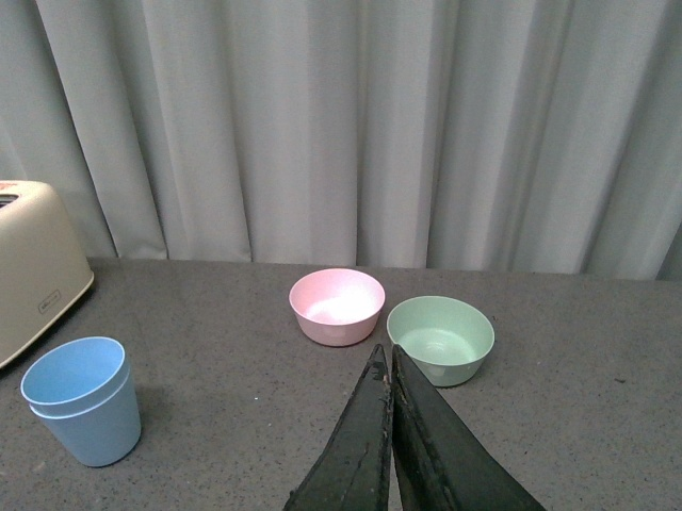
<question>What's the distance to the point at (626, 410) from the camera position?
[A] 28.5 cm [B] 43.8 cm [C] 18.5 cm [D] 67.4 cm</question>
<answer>[B]</answer>
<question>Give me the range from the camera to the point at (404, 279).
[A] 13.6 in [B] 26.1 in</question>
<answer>[B]</answer>
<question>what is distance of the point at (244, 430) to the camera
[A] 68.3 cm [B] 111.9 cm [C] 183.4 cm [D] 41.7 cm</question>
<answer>[D]</answer>
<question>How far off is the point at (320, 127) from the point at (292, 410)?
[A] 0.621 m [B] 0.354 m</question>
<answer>[B]</answer>
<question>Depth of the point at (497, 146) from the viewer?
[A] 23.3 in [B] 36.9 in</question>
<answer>[A]</answer>
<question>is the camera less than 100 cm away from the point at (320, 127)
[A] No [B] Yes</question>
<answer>[B]</answer>
